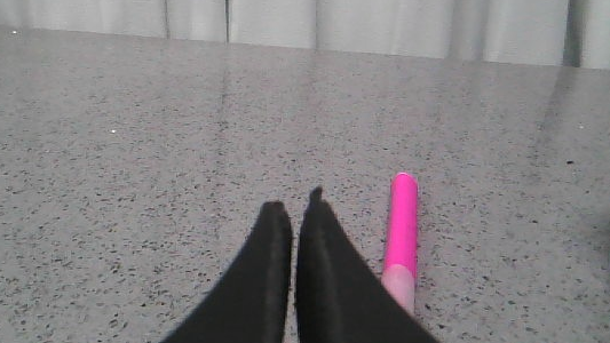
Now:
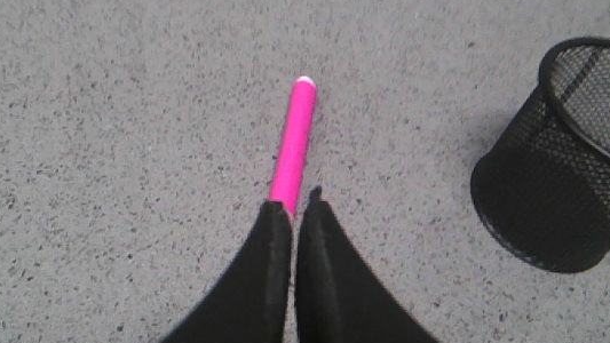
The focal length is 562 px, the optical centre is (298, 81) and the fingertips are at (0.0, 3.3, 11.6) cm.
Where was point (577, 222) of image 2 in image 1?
out of view
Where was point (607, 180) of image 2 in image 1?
out of view
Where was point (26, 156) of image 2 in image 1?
[133, 234]
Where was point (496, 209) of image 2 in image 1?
out of view
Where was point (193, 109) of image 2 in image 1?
[293, 203]
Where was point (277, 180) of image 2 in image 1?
[389, 257]
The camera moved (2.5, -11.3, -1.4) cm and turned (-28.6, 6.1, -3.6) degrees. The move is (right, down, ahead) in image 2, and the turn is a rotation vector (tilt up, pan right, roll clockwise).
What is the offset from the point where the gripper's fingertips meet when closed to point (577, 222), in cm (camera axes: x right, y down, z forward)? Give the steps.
Same point in image 1: out of view, so can't triangulate
Estimated depth ≈ 27.7 cm
Right of the camera ≈ 13.6 cm
Down from the camera ≈ 6.9 cm
From the fingertips = (right, down, depth) − fingertips = (13.6, 6.9, 27.7) − (0.0, 3.3, 11.6) = (13.6, 3.6, 16.1) cm
Would closing now pinch that exact spot? no
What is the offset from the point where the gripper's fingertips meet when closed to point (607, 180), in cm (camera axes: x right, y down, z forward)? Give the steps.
Same point in image 1: out of view, so can't triangulate
Estimated depth ≈ 25.2 cm
Right of the camera ≈ 13.7 cm
Down from the camera ≈ 4.4 cm
From the fingertips = (right, down, depth) − fingertips = (13.7, 4.4, 25.2) − (0.0, 3.3, 11.6) = (13.7, 1.1, 13.6) cm
Would closing now pinch that exact spot? no
